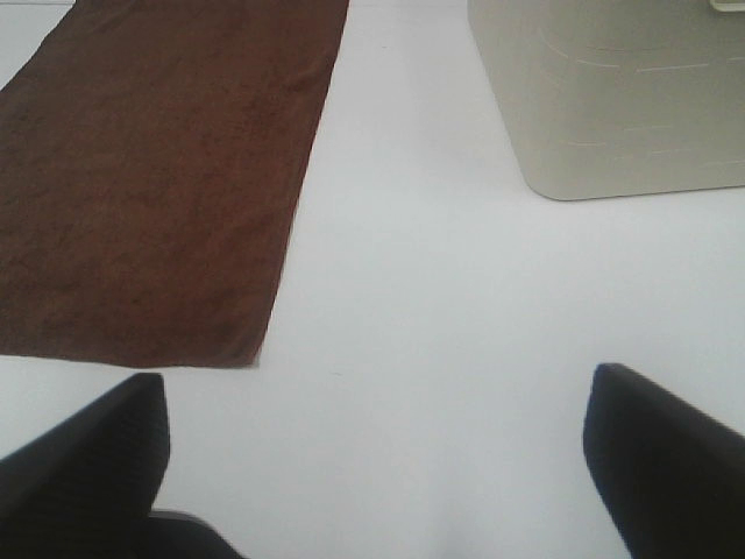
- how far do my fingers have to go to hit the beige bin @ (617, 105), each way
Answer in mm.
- 167 mm right, 29 mm up and 293 mm forward from the fingertips.
